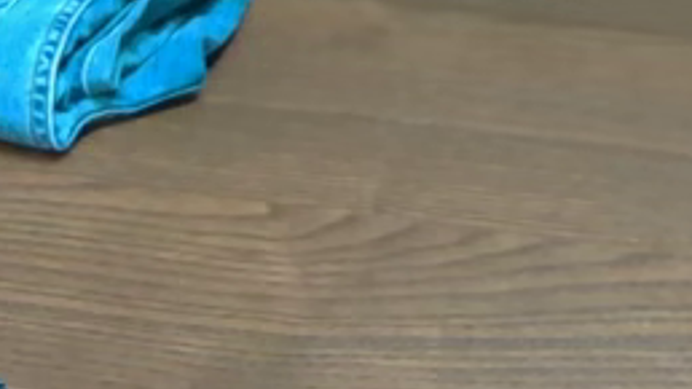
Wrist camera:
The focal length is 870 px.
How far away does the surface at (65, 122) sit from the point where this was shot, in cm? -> Somewhere near 43.4 cm.
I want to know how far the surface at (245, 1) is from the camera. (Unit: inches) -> The camera is 22.4 in from the surface at (245, 1).
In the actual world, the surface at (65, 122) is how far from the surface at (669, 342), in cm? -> The distance is about 29.4 cm.
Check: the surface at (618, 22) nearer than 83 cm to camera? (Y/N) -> Y
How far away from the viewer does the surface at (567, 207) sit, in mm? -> The depth is 418 mm.
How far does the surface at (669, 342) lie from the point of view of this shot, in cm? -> Roughly 34.6 cm from the viewpoint.
